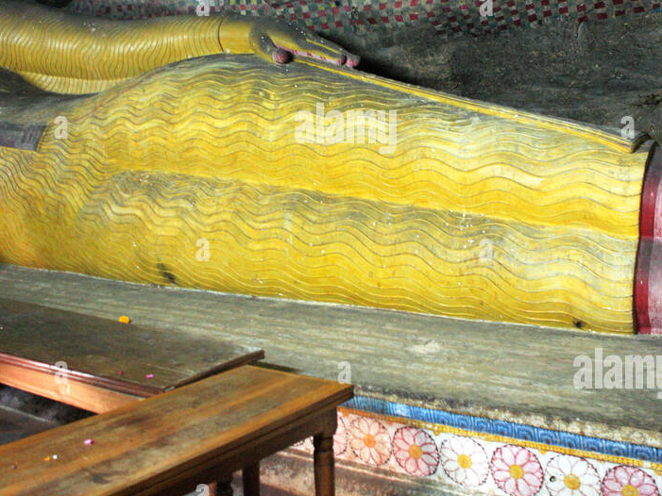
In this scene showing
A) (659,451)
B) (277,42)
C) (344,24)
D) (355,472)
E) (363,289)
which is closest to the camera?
(659,451)

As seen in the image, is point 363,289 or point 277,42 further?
point 277,42

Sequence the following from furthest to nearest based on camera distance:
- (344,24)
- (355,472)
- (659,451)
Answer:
1. (344,24)
2. (355,472)
3. (659,451)

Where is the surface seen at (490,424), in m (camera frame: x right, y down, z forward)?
(0.43, 0.48, 2.31)

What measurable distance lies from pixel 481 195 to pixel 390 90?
613mm

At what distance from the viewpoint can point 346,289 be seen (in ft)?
10.7

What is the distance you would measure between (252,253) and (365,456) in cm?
112

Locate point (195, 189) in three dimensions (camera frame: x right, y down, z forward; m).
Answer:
(-0.58, -0.25, 3.55)

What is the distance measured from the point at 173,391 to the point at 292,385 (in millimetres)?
284

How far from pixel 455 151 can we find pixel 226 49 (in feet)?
5.62

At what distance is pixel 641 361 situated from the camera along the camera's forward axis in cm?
255

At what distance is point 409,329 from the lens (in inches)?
119

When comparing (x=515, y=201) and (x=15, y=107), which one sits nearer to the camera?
(x=515, y=201)

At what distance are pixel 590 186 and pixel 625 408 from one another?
83cm

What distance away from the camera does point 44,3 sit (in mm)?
6006

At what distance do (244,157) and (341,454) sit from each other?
1.35 m

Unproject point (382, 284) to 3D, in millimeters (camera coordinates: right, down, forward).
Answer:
(194, 133, 3139)

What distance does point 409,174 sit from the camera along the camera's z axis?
306 cm

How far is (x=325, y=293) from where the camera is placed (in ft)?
10.9

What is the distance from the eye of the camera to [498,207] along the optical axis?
293cm

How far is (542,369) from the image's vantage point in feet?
8.42

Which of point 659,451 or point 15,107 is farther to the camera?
point 15,107

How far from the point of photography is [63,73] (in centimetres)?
478
